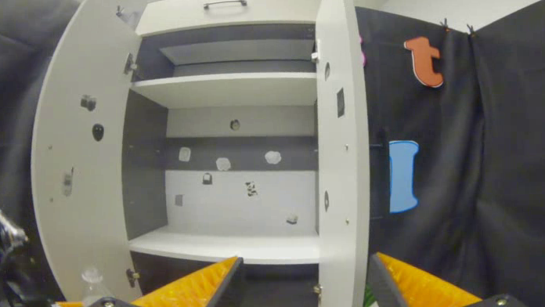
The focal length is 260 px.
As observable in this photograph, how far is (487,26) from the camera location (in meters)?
0.719

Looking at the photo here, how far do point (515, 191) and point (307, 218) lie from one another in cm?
87.1

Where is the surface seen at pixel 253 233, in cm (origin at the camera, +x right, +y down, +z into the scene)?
(-6.8, 29.7, 78.0)

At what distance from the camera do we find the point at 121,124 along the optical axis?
0.518 m

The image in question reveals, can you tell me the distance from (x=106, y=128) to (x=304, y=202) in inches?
25.00

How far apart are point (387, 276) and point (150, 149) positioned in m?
0.732

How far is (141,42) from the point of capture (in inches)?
21.01

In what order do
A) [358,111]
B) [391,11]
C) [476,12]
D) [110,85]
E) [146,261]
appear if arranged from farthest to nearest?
[391,11] → [476,12] → [146,261] → [110,85] → [358,111]

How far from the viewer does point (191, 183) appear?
81.1 cm

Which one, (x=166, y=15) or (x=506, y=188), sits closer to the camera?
(x=166, y=15)

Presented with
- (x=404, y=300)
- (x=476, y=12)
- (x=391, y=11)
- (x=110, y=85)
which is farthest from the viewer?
(x=391, y=11)

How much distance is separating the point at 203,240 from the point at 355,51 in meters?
0.652

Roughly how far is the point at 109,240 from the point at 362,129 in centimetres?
56.1

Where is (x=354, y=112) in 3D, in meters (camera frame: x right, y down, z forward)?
(0.091, -0.053, 0.267)

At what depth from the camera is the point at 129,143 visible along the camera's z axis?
56.9cm

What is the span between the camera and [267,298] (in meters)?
0.690

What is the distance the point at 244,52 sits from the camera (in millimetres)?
720

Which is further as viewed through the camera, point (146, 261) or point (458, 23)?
point (458, 23)

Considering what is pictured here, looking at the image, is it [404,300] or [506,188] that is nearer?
[404,300]

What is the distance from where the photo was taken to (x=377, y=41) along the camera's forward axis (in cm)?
87.7

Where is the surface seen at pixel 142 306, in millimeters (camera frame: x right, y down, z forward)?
(-62, 76, 82)

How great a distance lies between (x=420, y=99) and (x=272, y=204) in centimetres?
75.0

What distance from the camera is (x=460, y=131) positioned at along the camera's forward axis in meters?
0.848
